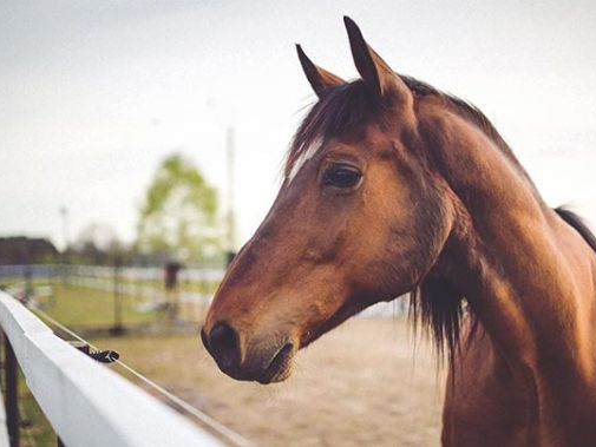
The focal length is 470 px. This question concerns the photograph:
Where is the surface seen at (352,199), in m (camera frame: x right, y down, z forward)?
(0.17, -0.08, 1.49)

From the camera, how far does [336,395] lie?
7.37 metres

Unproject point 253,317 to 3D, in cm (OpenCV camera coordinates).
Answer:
(-12, 27, 135)

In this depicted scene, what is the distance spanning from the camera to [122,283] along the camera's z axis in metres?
30.7

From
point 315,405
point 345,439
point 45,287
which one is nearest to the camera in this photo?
point 345,439

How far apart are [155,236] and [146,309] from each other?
39.2 ft

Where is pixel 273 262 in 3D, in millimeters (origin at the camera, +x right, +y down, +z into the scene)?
(-71, 116, 1418)

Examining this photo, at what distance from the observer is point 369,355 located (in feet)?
34.2

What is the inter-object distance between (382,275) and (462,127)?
2.12ft

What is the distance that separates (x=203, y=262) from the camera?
30935 mm

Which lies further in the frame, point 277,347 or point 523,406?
point 523,406

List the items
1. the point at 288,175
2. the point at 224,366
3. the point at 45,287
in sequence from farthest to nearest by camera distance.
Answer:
1. the point at 45,287
2. the point at 288,175
3. the point at 224,366

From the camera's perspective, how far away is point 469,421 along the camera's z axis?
206 centimetres

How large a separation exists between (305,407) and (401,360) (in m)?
3.70

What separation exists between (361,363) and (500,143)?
8421mm

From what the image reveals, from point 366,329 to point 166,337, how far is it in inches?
229

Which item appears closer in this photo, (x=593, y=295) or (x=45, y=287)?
(x=593, y=295)

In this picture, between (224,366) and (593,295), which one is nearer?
(224,366)

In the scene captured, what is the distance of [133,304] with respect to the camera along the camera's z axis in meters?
21.2

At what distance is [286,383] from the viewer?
5.32ft

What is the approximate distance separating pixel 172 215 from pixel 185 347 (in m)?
19.3

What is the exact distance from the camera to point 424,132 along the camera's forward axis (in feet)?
5.31

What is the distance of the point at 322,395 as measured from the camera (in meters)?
7.40
